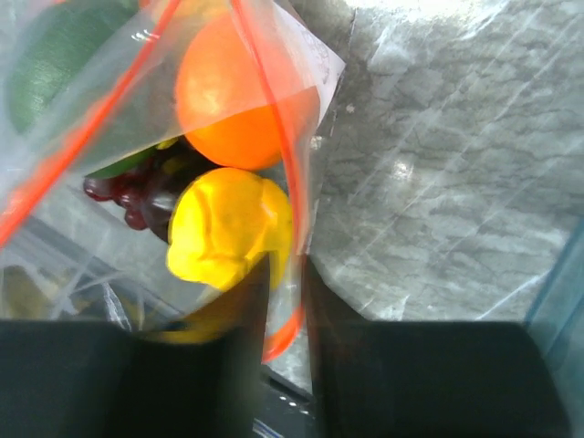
What's the depth to pixel (374, 161)? A rough figure will do. Say it as you would aloud. Eight inches.
Pixel (46, 44) nearer to the lens than pixel (154, 217)? Answer yes or no. Yes.
What's the 3D distance pixel (374, 161) to pixel (482, 272)? A rough figure will do. Say it as you would aloud. Four inches.
Estimate depth: pixel (212, 126). A rough figure will do. Say it as you would aloud. Seven inches.
